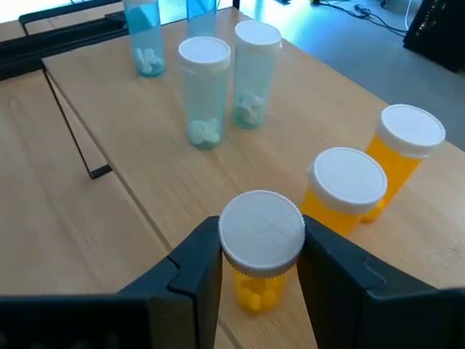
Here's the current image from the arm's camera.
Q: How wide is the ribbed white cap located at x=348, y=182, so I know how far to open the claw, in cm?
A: 2.5 centimetres
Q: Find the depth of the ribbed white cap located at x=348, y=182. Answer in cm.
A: 10.7 centimetres
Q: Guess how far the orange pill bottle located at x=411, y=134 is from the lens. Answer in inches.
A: 5.0 inches
